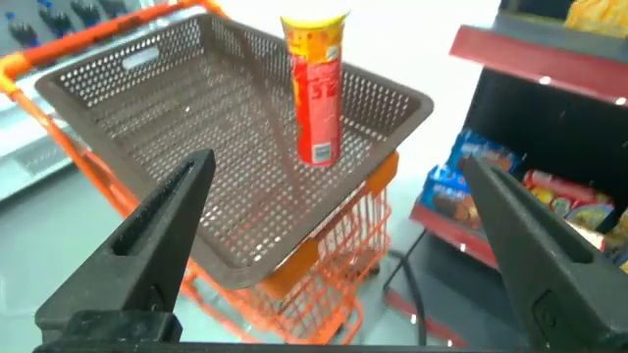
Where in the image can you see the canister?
[314, 93]

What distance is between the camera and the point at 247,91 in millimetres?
589
